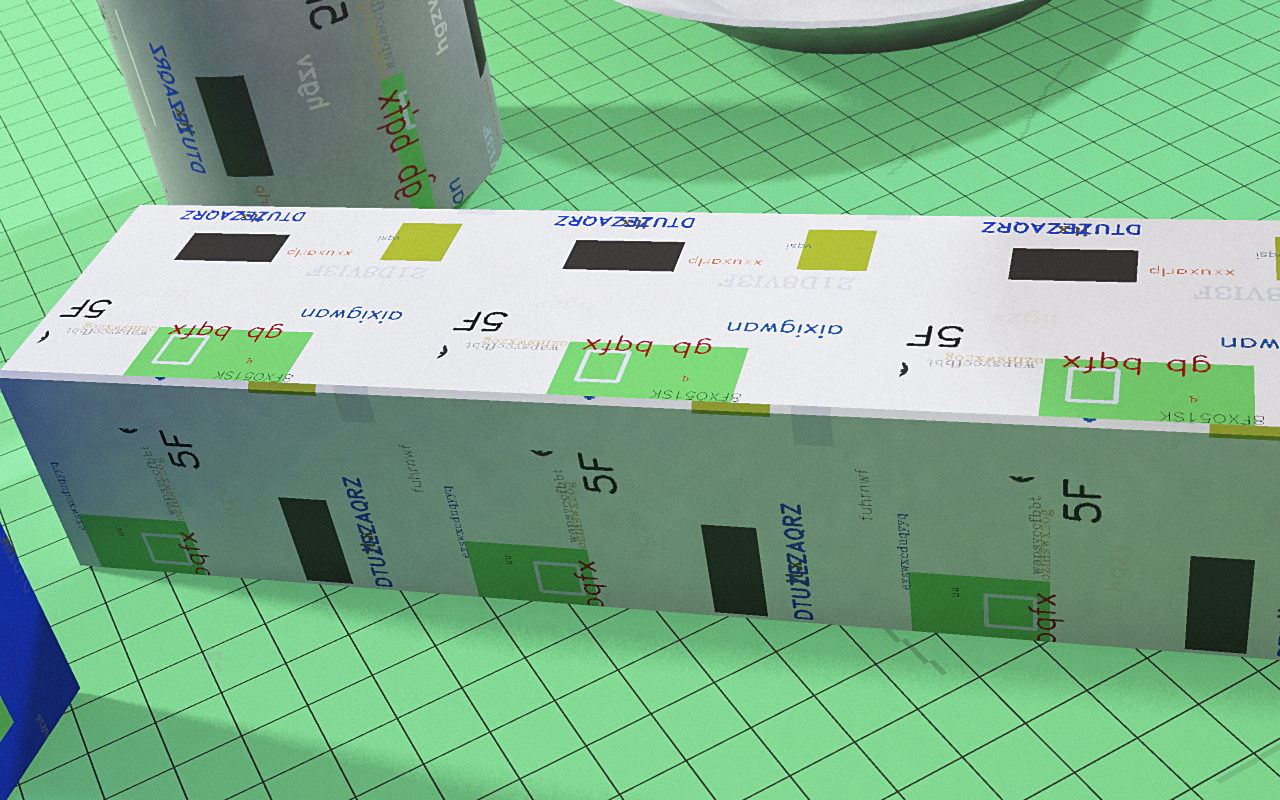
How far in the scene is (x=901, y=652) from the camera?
239mm

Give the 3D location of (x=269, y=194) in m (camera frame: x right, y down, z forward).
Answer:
(-0.067, -0.037, 0.322)

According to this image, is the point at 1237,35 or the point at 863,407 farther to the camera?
the point at 1237,35

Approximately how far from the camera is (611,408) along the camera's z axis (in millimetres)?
229

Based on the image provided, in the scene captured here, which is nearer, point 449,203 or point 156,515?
point 156,515

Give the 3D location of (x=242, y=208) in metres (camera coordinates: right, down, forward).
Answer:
(-0.063, -0.030, 0.282)

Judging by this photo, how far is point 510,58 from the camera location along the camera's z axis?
39.7 cm

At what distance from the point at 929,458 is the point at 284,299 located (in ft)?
0.321

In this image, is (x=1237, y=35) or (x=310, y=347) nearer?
(x=310, y=347)

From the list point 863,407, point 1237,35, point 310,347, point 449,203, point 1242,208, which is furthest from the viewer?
point 1237,35

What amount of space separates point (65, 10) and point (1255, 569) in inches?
13.61

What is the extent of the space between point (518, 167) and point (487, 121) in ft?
0.057

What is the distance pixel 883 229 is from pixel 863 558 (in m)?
0.048

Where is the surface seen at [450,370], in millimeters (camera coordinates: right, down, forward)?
(-25, -4, 239)

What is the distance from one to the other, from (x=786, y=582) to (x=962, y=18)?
15.3 cm

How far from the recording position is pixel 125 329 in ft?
0.848

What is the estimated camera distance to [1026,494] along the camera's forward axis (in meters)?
0.221

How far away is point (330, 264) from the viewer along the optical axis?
26.5cm

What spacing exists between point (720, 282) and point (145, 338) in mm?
83

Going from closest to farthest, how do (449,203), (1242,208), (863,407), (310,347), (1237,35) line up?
(863,407) < (310,347) < (1242,208) < (449,203) < (1237,35)

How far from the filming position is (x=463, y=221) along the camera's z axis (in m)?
0.269

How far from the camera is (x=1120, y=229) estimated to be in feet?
0.796

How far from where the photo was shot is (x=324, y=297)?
0.846ft
